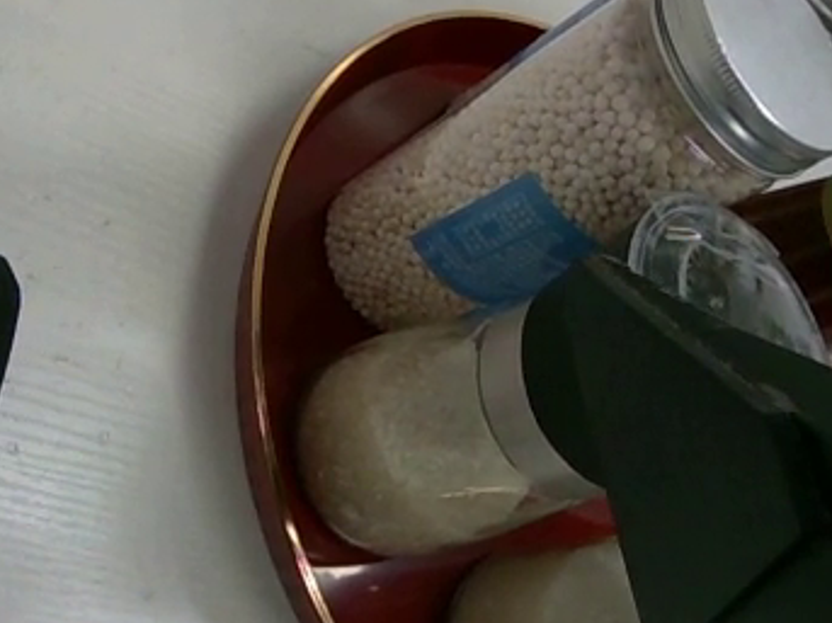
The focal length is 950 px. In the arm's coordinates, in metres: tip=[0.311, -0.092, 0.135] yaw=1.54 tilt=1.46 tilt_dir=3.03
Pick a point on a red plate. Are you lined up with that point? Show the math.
Red plate: at (374, 614)
Where the gripper would land, going straight down: (23, 451)
Gap right in the picture ≈ 0.105 m
Gap up in the picture ≈ -0.032 m
Picture right, in the arm's axes = (cos(yaw), sin(yaw)) = (cos(1.54), sin(1.54)) = (0.031, 1.000)
Picture up, in the arm's axes = (-sin(yaw), cos(yaw)) = (-1.000, 0.031)
Move = gap right × picture right + gap up × picture up = 0.105 × (0.031, 1.000) + (-0.032) × (-1.000, 0.031) = (0.035, 0.104) m
Goal = tip + move = (0.311, -0.092) + (0.035, 0.104) = (0.346, 0.012) m
Length of the move = √(0.035² + 0.104²) = 0.110 m
Lined up (within 0.02 m)? 0.110 ≥ 0.02, so no
